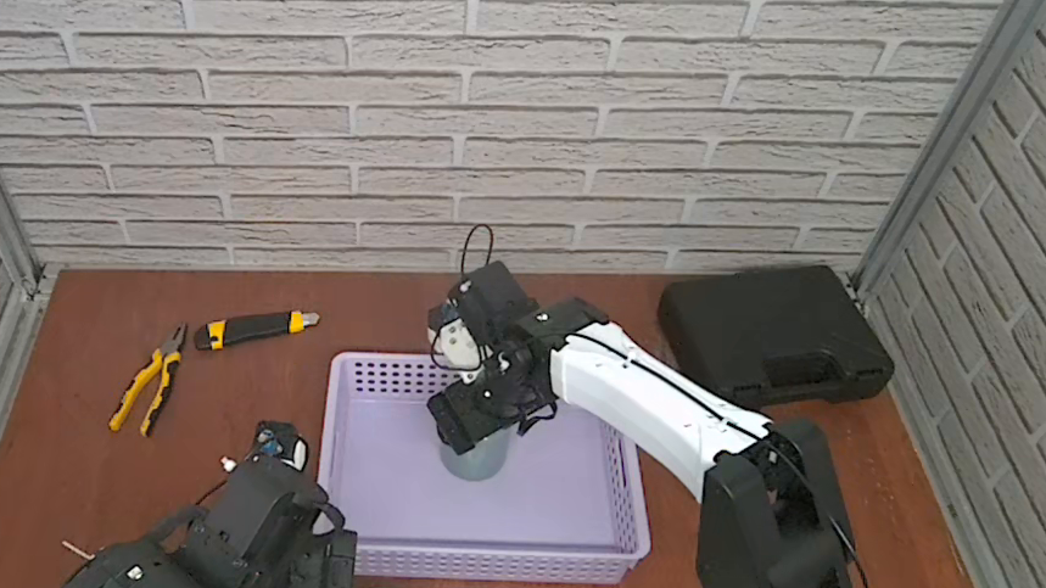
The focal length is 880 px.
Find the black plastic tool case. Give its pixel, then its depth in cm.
(793, 334), 110.0 cm
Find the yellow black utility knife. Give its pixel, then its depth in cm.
(208, 336), 113.8 cm
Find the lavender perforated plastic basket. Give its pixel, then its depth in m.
(572, 498), 1.006 m
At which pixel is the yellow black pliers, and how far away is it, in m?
(160, 364), 1.104 m
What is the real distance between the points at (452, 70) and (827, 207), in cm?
54.7
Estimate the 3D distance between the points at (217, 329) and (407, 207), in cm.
30.0
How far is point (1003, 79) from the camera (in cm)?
99.0
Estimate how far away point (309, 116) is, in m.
1.077
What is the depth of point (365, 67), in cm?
102.4
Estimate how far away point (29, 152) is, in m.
1.116
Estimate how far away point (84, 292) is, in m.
1.217
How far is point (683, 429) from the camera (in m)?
0.621
